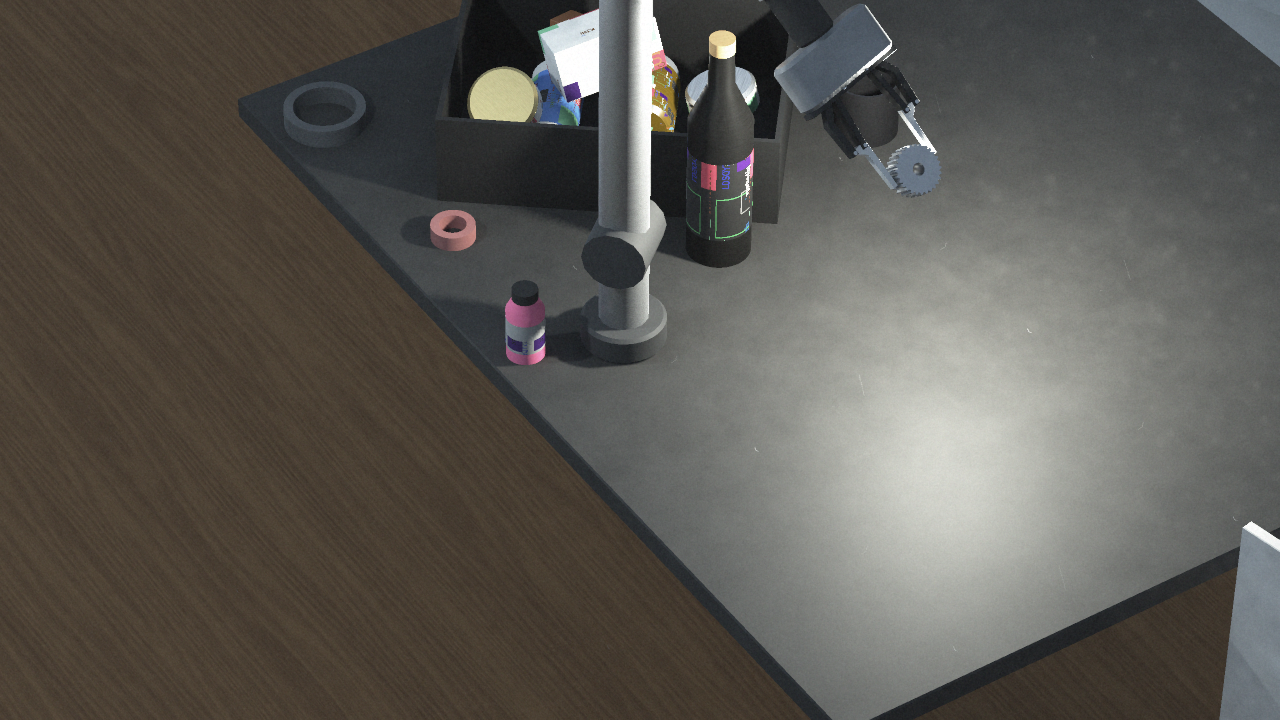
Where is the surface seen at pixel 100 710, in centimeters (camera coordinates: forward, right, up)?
(615.2, -71.3, -46.4)

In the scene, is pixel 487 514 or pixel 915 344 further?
pixel 487 514

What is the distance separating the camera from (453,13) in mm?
7329

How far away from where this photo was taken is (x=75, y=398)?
662.7cm

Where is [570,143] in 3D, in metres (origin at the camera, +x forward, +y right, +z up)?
(5.381, -0.080, 0.250)

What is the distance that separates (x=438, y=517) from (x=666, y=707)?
0.485 metres

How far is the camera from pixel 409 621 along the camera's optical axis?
628.3 cm

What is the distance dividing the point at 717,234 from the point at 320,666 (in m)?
1.163

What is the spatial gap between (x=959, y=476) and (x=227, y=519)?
1.628 m

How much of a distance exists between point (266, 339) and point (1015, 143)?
1.557m

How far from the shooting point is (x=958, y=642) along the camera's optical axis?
16.069 feet

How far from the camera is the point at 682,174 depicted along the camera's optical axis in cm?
539.4

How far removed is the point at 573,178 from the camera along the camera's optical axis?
213.17 inches

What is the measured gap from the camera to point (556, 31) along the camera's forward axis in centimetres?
547.3

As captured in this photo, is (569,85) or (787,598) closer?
(787,598)

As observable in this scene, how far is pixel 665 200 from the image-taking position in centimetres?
542.1

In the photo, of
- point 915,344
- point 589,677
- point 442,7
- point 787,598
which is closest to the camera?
point 787,598
